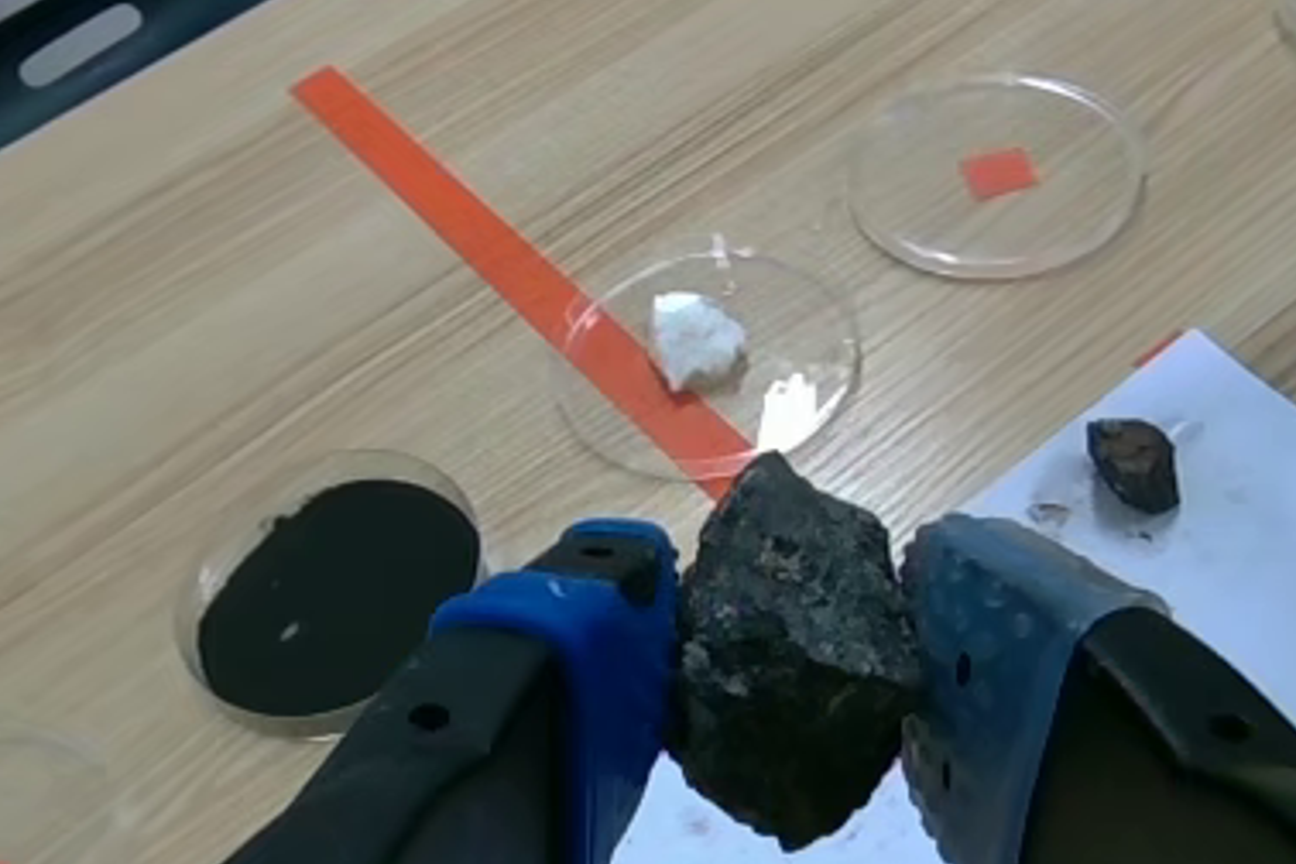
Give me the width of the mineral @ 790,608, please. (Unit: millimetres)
27

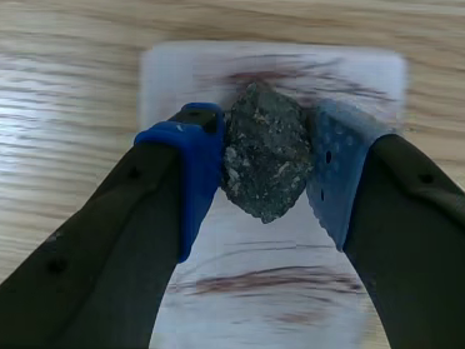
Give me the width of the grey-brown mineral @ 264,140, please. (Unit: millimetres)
23

